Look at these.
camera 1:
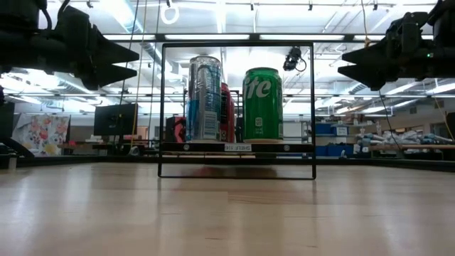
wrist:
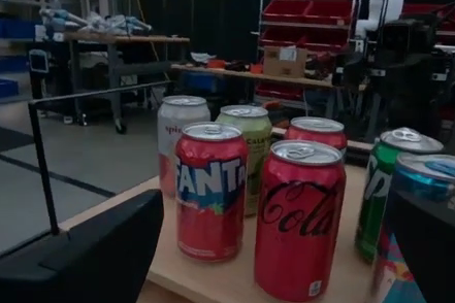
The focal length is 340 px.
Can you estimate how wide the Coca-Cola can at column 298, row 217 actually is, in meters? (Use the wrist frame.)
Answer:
0.062 m or so.
